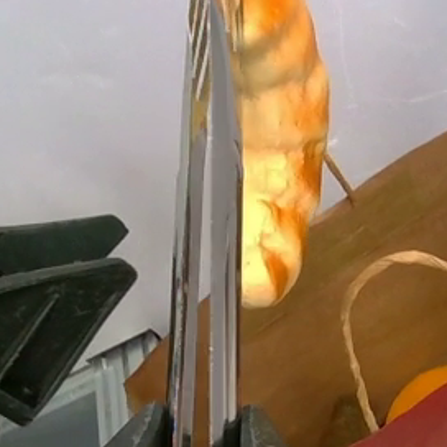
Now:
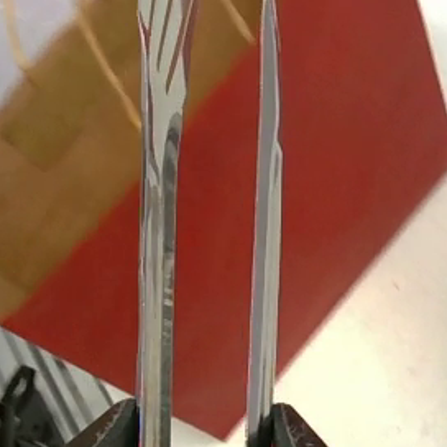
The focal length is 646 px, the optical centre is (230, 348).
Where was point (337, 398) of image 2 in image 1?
out of view
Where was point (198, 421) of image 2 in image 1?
out of view
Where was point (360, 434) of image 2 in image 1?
out of view
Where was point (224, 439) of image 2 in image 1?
out of view
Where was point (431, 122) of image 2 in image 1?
out of view
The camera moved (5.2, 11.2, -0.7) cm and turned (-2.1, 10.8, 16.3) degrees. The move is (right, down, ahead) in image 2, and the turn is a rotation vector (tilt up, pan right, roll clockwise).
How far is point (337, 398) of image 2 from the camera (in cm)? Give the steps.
Match in image 1: out of view, so can't triangulate
Depth ≈ 52.2 cm
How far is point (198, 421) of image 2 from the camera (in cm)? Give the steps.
Match in image 1: out of view, so can't triangulate
Depth ≈ 50.6 cm
